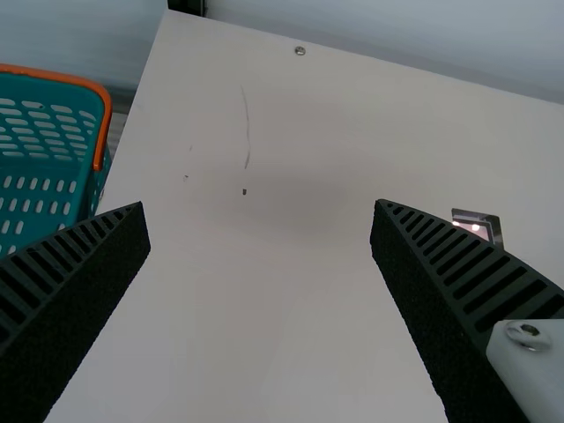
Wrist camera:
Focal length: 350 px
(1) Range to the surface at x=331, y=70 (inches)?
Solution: 16.6
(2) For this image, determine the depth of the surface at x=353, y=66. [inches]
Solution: 17.0
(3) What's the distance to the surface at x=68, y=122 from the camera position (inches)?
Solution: 17.6
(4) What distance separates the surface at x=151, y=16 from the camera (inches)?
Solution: 18.5
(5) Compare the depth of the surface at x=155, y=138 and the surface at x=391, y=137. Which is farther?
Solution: surface at x=391, y=137
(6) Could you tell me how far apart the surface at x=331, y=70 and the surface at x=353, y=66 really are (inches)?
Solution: 1.3
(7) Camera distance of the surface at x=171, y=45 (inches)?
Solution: 15.2
